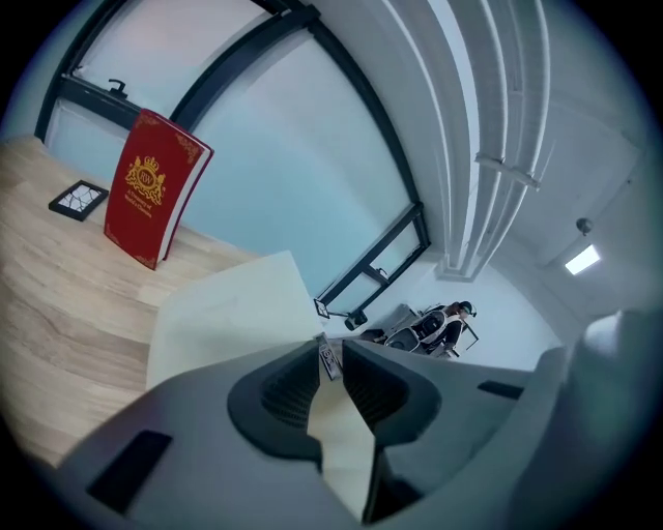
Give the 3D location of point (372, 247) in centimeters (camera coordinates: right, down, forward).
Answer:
(44.2, -18.0, 159.3)

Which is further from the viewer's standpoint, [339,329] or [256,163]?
[339,329]

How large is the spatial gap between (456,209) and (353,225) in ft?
3.538

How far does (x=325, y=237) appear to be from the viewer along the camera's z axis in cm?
123.6

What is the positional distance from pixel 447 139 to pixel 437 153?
12.8 cm

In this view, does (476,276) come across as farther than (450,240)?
Yes

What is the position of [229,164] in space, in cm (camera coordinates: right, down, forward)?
(-49.9, -50.5, 62.2)

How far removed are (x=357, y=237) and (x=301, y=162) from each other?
32.21 inches

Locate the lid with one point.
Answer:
[228,310]

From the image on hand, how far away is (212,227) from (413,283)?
2.369 metres

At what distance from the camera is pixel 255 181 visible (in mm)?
740

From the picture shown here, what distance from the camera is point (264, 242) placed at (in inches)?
39.59

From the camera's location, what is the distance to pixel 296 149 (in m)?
0.730

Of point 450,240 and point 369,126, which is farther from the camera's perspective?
point 450,240

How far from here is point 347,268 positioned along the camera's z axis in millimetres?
1645

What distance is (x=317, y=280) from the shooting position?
1533mm

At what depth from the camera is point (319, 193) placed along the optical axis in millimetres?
965

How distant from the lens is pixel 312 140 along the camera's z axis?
28.64 inches
